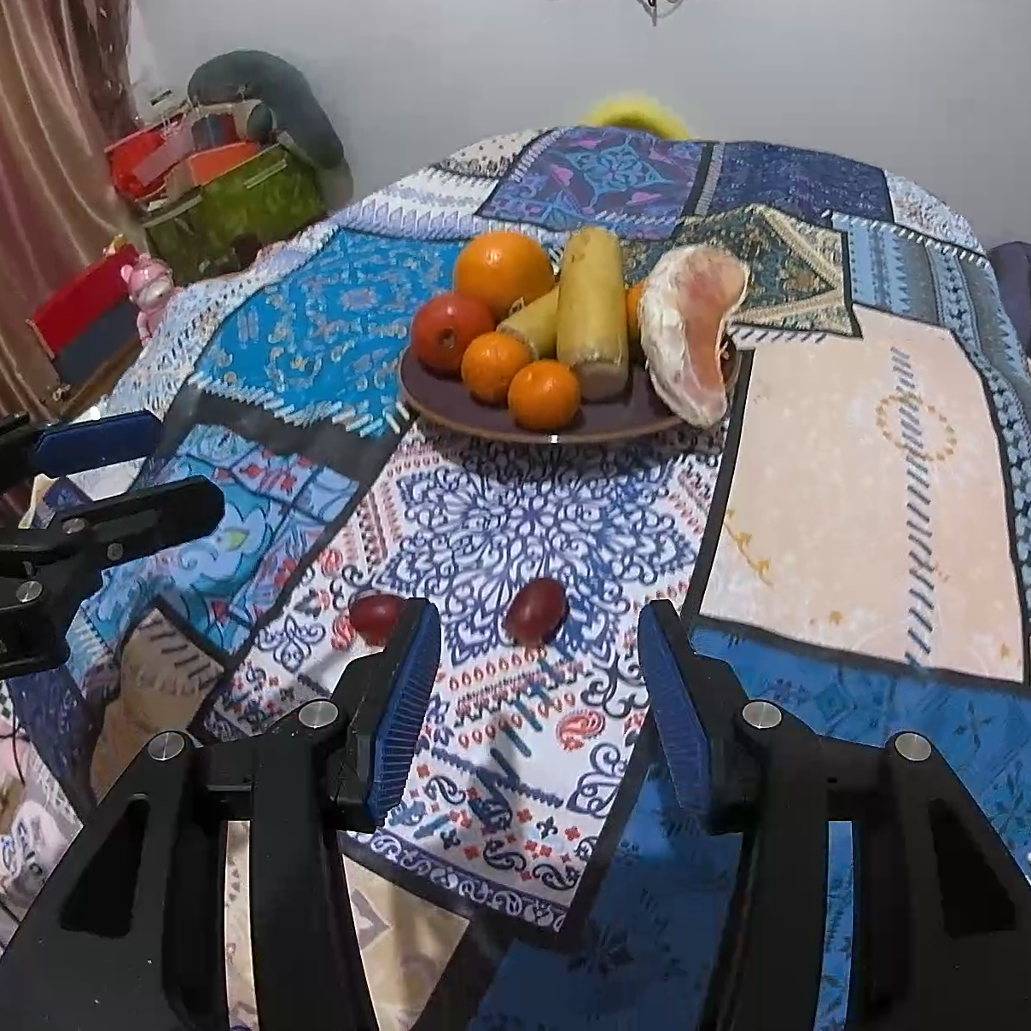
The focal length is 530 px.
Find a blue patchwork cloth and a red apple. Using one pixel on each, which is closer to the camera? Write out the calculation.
Blue patchwork cloth: pixel (876, 468), depth ≈ 22.7 cm
Red apple: pixel (453, 329), depth ≈ 27.6 cm
Comparison: 22.7 < 27.6
Answer: blue patchwork cloth
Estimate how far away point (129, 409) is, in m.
0.351
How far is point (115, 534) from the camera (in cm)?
10.1
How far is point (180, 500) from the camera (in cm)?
12.0
